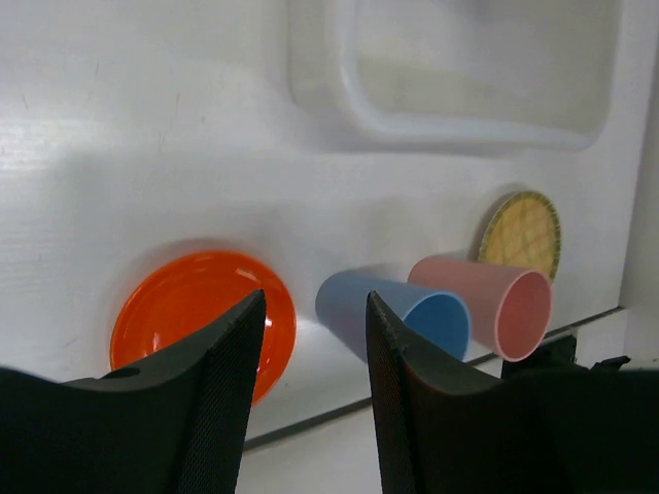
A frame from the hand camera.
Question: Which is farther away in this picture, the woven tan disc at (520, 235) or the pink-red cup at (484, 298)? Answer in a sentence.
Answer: My answer is the woven tan disc.

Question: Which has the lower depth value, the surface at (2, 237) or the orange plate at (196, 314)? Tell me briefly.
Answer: Closer: the surface at (2, 237)

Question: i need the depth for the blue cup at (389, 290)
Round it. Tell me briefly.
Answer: Maybe 13 inches.

